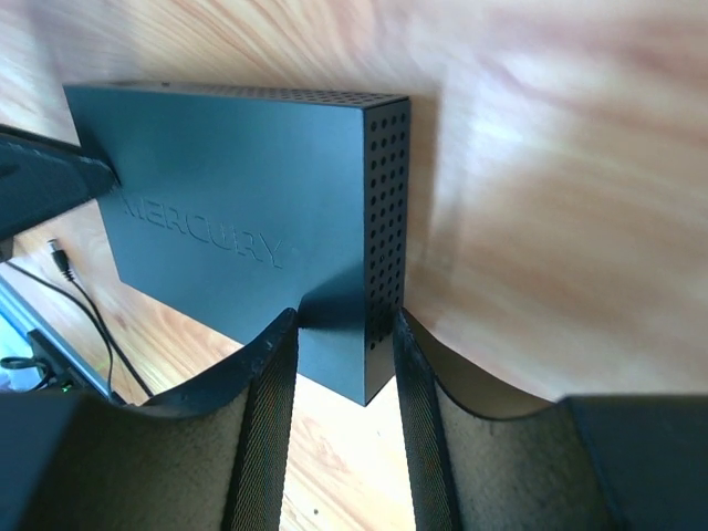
I'd like the distance from the camera to the surface at column 267, row 406. I need it in meters. Answer in a sentence.
It's about 0.090 m away.
Is the switch located at column 221, row 199 less than 0.09 m from the camera? (Y/N)
N
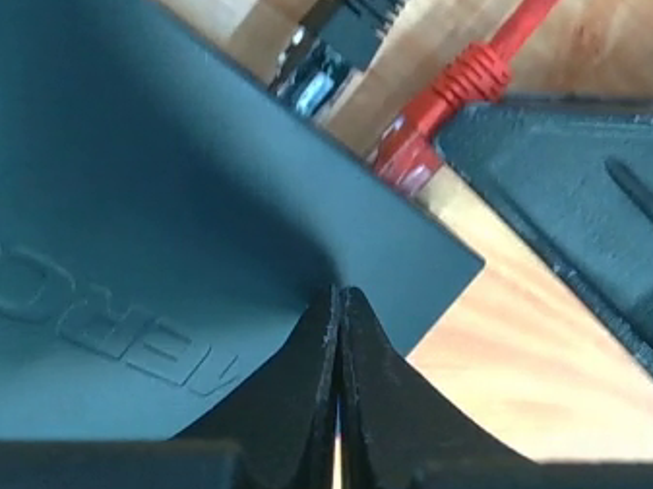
I'd like the distance from the camera to the surface at column 70, row 148. I need it in meters. Answer in a sentence.
It's about 0.116 m away.
Is the surface at column 562, row 158 less than 0.1 m from the camera? (Y/N)
N
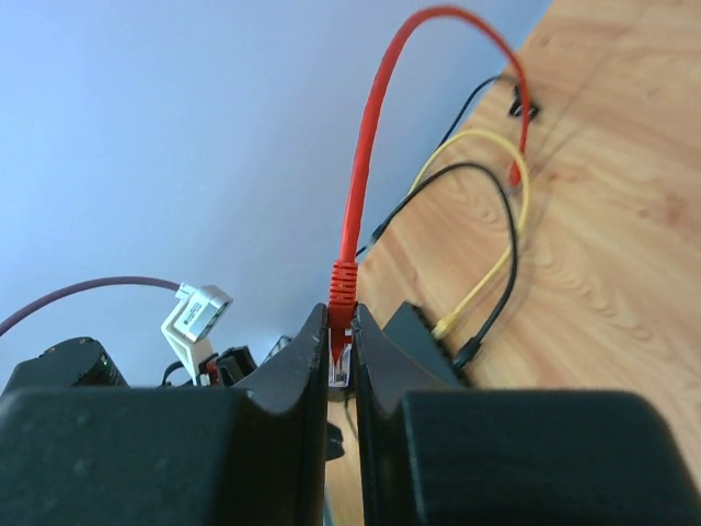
I'd like the distance from the camera to the surface at column 400, row 67. I need it in meters. Answer in a sentence.
It's about 0.539 m away.
Is the red plug located at column 342, row 287 less than 0.3 m from the camera? (Y/N)
Y
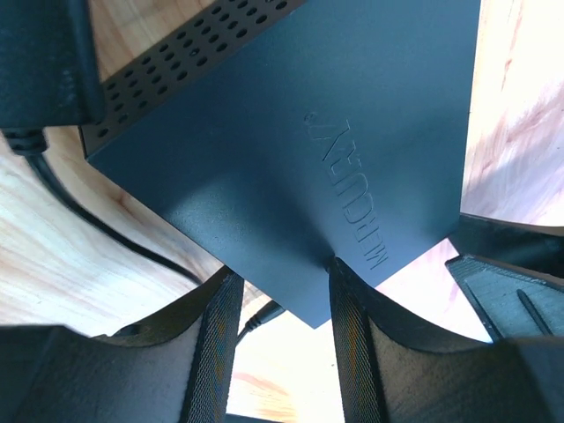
I'd like the distance from the camera to the surface at column 352, row 310. I need it in meters. Answer in a sentence.
It's about 0.092 m away.
Is the black plug located at column 261, row 314 less than 0.11 m from the camera? (Y/N)
N
